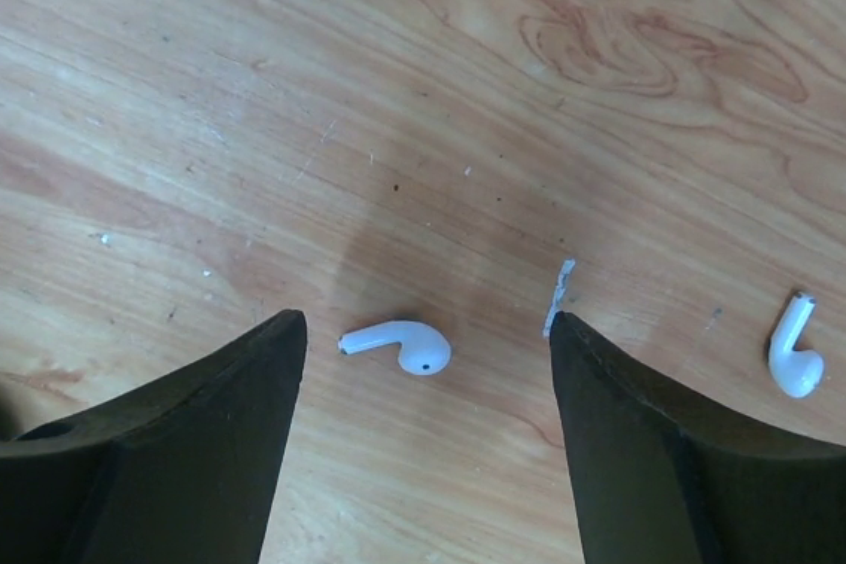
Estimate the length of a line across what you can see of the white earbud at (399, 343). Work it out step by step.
Physical size: about 2.8 cm
Edges: (358, 330), (448, 358)
Apparent size = sqrt((448 - 358)^2 + (358 - 330)^2) = 94 px
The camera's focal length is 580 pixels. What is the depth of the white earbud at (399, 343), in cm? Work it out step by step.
Depth = focal length * physical size / apparent size = 580 * 2.8 / 94 = 17.3 cm
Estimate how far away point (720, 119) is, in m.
0.16
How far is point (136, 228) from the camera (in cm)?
16.4
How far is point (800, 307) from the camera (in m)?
0.18
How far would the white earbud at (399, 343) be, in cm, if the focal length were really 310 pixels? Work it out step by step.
Depth = focal length * physical size / apparent size = 310 * 2.8 / 94 = 9.2 cm
